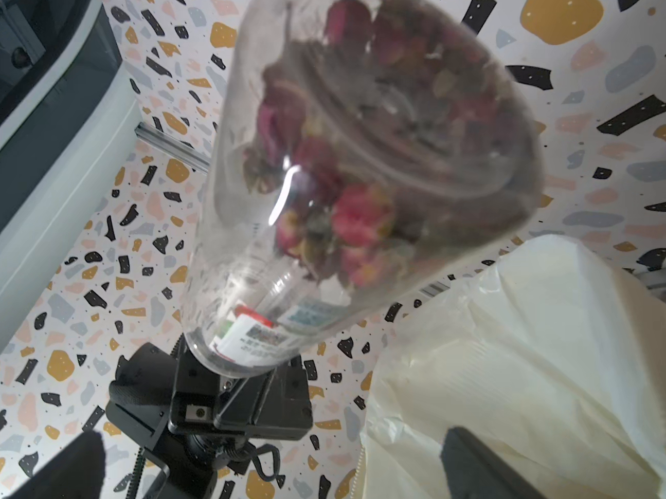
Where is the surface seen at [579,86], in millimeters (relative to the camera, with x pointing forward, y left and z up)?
(400, -244, 155)

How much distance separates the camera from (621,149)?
442 millimetres

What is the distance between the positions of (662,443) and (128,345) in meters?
0.832

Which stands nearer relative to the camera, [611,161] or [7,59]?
[611,161]

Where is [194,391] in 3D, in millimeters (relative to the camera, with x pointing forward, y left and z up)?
(217, 93, -88)

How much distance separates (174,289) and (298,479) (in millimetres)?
476

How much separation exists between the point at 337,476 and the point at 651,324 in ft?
2.391

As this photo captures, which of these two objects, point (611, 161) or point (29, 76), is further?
point (29, 76)

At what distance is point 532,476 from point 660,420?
0.266 metres

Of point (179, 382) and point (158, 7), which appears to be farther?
point (158, 7)

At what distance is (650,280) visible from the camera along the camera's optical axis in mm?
552

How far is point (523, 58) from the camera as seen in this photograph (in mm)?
395

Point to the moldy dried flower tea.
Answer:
(355, 210)

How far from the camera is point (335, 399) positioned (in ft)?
2.595

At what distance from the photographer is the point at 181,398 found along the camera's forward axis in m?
0.217

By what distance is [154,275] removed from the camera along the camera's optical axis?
2.521ft

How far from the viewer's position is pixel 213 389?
0.221 metres

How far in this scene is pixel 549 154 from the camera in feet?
1.573
